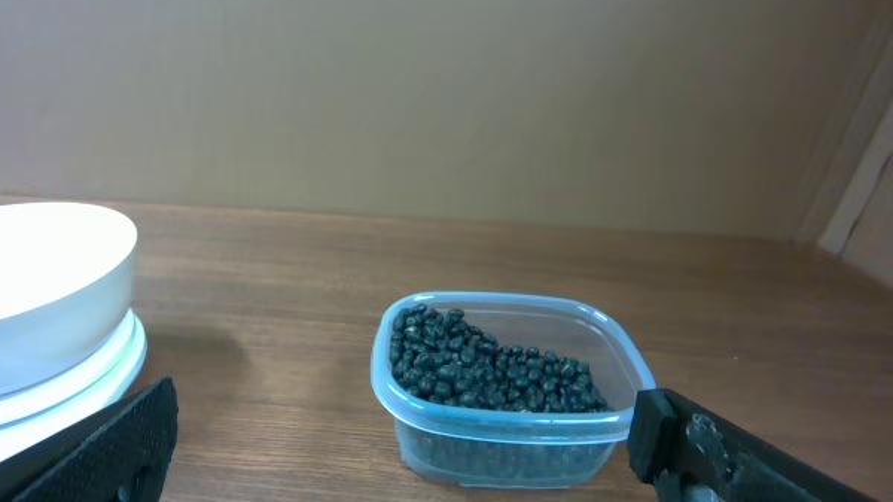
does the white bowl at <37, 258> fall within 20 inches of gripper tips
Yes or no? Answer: yes
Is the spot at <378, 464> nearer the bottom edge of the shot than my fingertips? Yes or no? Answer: yes
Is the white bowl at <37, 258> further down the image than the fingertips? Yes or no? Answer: no
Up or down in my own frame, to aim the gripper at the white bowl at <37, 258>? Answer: down
